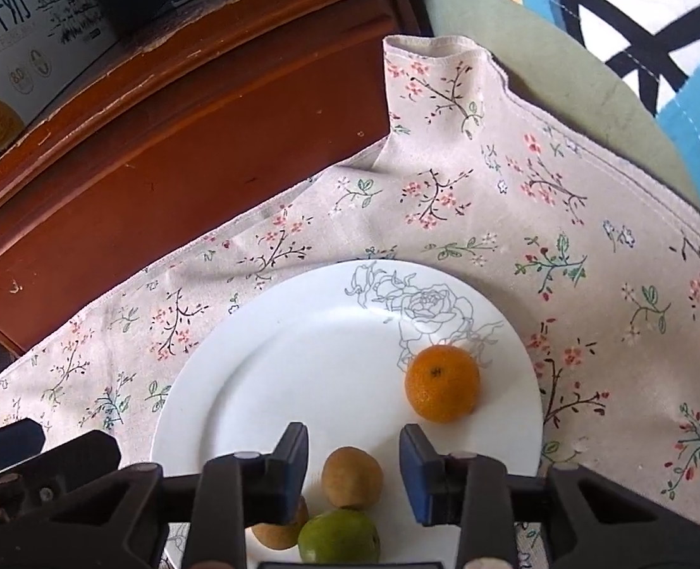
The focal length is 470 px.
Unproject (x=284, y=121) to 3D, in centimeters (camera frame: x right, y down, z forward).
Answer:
(-4.7, -11.7, 32.1)

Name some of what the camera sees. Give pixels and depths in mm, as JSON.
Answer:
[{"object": "green fruit", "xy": [338, 536], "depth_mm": 162}, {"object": "white plate", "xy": [305, 367], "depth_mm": 256}]

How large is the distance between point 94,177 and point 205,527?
12.26 inches

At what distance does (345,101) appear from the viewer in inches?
12.70

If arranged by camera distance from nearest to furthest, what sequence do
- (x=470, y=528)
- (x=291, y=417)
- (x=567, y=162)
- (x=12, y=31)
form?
(x=470, y=528) < (x=567, y=162) < (x=291, y=417) < (x=12, y=31)

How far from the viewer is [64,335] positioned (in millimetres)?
366

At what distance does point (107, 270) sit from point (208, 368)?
161 millimetres

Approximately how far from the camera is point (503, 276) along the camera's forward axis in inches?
9.67

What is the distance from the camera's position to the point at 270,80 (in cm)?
29.7

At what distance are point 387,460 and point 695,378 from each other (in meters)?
0.141

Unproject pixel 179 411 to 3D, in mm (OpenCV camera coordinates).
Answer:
(-100, 73, 255)

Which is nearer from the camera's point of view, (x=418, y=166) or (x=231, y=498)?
(x=231, y=498)

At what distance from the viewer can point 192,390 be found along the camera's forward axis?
263mm

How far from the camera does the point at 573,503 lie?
0.068 m

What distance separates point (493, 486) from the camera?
3.14 inches

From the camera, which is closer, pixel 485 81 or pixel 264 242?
pixel 485 81

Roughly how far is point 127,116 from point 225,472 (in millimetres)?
277

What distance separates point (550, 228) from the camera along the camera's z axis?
0.246m
